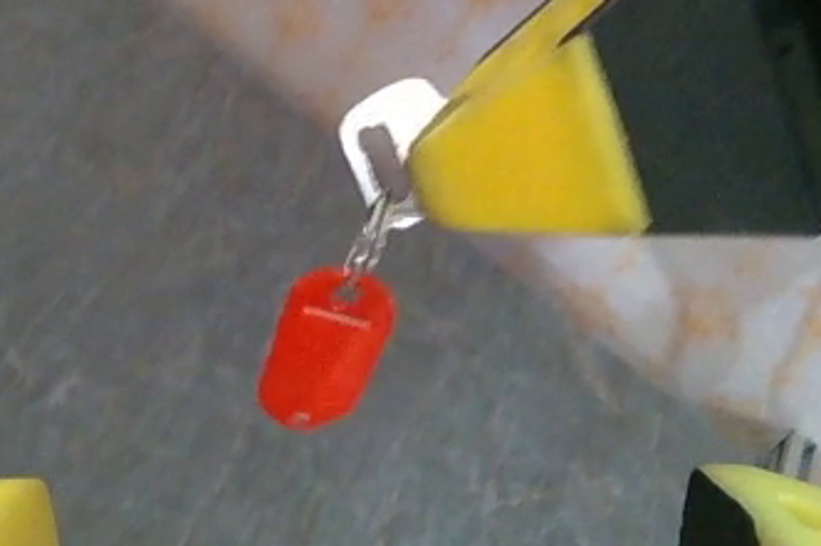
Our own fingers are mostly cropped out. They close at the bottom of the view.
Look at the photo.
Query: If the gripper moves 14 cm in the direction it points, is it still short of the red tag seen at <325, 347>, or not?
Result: no
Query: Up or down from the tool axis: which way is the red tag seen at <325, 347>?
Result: down
